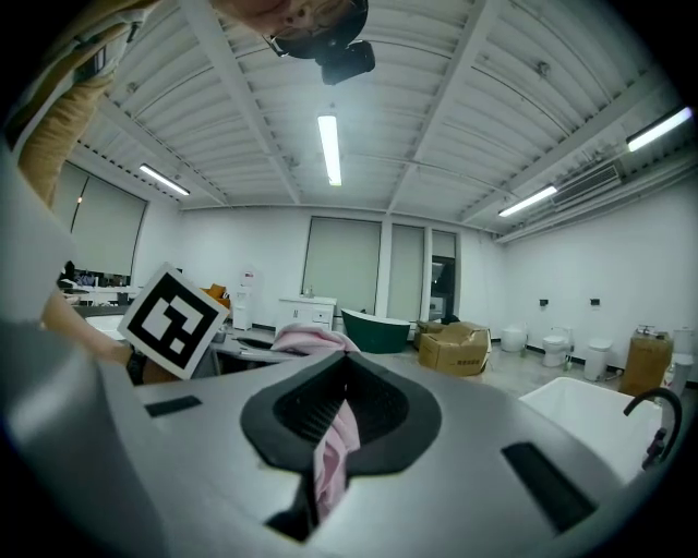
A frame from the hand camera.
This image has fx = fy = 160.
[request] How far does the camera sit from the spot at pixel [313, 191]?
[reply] 3.00m
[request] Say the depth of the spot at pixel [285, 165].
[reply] 2.18m
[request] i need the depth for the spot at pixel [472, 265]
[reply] 3.25m
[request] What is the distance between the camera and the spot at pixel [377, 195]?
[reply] 2.99m
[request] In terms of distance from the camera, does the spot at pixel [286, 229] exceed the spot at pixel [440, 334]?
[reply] yes
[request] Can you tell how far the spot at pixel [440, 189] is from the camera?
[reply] 2.47m
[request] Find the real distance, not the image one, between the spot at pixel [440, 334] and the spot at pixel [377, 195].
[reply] 2.66m
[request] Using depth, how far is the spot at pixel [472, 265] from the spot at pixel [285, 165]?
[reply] 4.23m
